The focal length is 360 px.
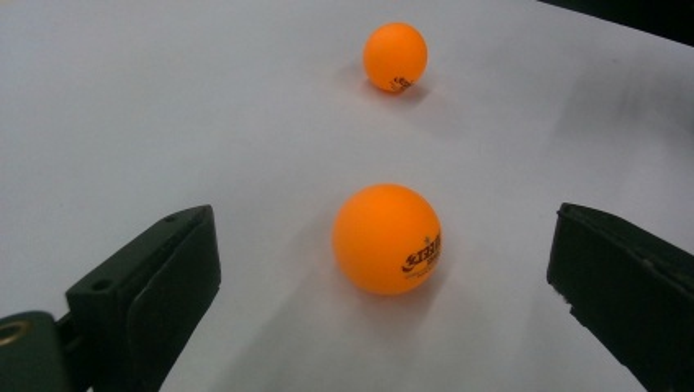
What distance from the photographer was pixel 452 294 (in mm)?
139

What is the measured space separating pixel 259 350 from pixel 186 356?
0.024 metres

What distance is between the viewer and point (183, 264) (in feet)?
0.232

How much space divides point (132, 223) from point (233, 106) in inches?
3.48

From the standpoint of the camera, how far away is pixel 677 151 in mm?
217

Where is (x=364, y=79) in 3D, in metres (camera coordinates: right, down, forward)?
(0.012, -0.078, 0.238)

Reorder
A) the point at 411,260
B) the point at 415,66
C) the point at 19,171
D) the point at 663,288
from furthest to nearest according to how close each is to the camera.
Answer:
the point at 415,66, the point at 19,171, the point at 411,260, the point at 663,288

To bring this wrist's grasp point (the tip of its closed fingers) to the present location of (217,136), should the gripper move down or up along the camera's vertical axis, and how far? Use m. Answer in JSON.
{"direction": "up", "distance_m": 0.038}

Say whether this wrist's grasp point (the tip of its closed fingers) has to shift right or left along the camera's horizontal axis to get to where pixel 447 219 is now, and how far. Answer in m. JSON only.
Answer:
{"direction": "right", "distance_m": 0.037}

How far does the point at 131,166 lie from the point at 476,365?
0.171 meters

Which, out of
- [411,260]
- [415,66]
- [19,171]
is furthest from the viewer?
[415,66]

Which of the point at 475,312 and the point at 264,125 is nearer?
the point at 475,312

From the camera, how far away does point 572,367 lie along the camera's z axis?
125 millimetres

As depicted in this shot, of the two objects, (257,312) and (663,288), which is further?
(257,312)

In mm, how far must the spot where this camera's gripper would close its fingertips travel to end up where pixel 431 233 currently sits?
19

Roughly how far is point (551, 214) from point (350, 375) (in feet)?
0.406

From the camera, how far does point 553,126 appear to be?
0.222 meters

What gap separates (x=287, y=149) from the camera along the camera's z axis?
0.186 m

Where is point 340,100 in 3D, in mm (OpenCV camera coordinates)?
(-3, -59, 218)

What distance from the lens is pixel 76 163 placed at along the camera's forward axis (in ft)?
0.546

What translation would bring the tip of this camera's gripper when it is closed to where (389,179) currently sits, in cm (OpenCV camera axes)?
(1.1, -1.4, 6.5)

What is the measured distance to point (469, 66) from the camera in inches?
10.30

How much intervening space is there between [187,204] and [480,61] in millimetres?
231

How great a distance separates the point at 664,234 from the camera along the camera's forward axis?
6.73 inches

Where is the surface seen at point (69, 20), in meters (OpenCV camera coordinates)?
(-0.200, -0.127, 0.255)

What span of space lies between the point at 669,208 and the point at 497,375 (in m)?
0.143

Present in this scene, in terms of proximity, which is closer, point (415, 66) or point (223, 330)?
point (223, 330)
